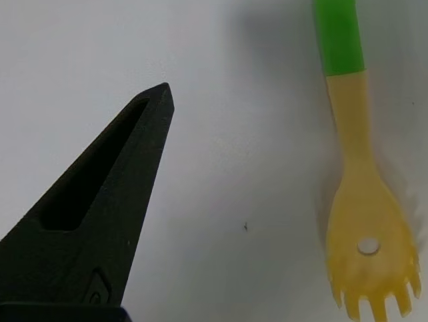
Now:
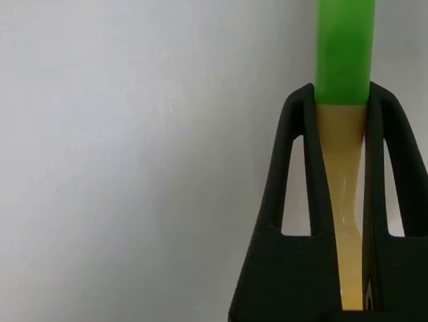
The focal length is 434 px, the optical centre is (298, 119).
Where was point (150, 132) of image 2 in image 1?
hidden
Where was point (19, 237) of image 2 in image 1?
hidden
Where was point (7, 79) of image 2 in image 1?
[2, 143]
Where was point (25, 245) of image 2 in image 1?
hidden
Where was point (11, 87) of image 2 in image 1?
[6, 150]
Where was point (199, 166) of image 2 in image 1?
[178, 217]
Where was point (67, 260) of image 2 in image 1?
hidden
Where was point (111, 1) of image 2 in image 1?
[91, 67]
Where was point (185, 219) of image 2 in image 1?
[169, 271]
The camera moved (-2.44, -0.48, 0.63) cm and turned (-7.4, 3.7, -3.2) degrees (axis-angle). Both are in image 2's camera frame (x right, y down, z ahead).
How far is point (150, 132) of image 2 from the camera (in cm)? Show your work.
In image 1: hidden, so can't triangulate
Depth ≈ 17.7 cm
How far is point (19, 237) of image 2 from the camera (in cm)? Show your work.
In image 1: hidden, so can't triangulate
Depth ≈ 19.5 cm
